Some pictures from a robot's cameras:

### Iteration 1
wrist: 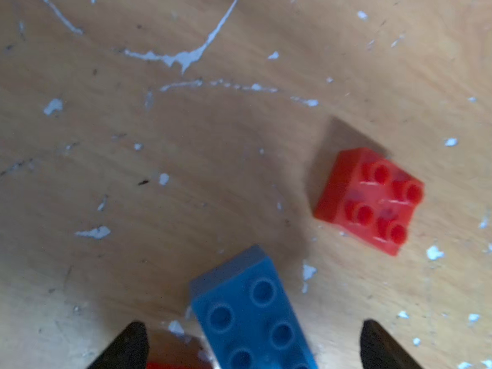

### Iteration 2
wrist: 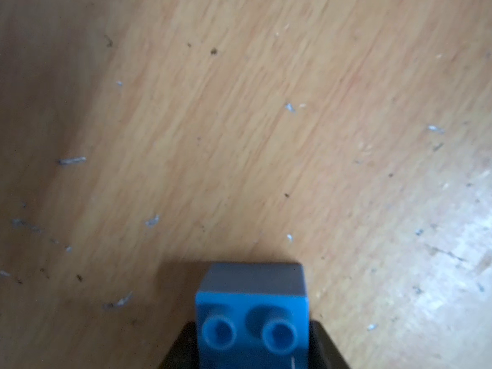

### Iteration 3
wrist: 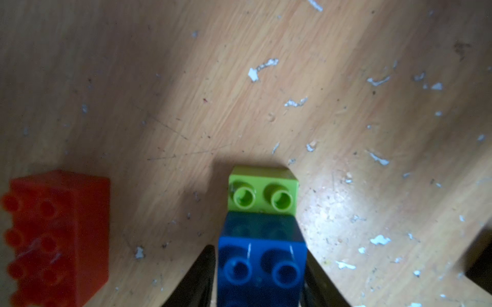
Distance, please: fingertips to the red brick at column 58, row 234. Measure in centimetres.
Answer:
Roughly 9.1 cm.
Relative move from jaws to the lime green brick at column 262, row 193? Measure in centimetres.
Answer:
Right: 0.5 cm / up: 3.8 cm / forward: 0.0 cm.
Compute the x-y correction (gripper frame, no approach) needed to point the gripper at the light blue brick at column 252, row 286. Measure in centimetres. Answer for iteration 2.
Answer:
Right: 0.2 cm / up: 2.6 cm.
